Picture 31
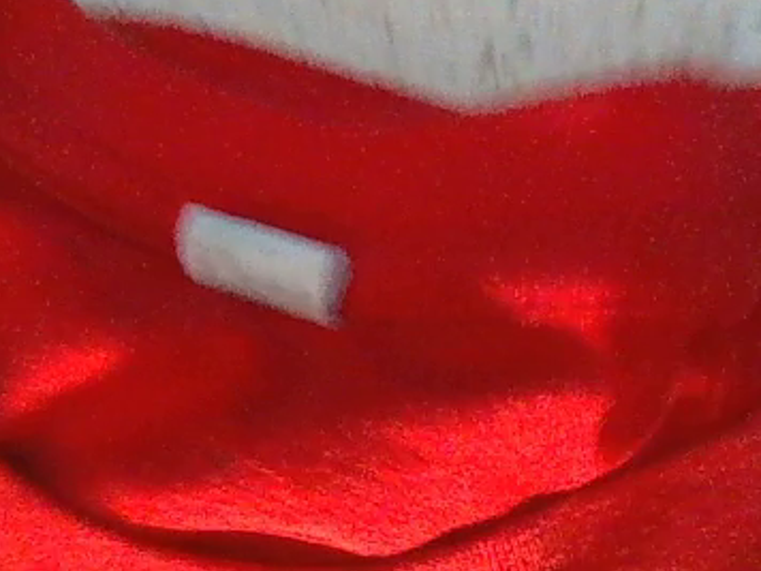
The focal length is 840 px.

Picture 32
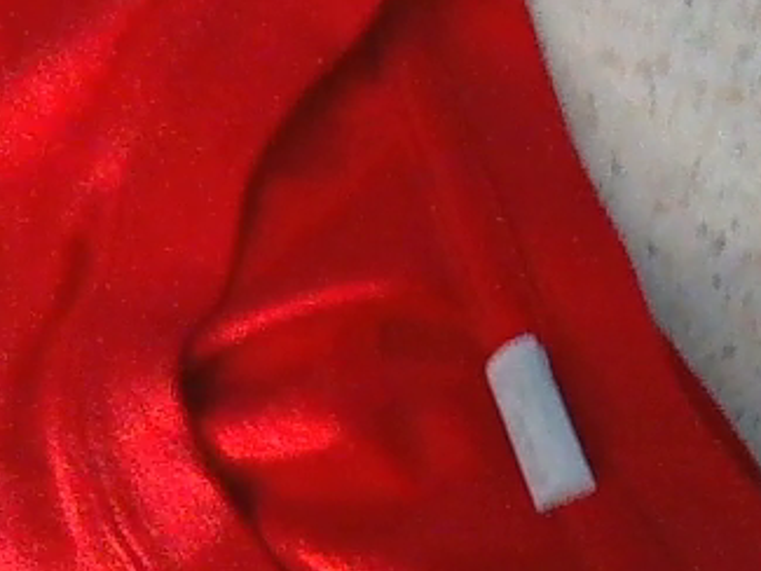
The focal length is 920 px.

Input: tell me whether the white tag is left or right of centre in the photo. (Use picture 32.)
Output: right
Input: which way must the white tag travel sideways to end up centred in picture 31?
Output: right
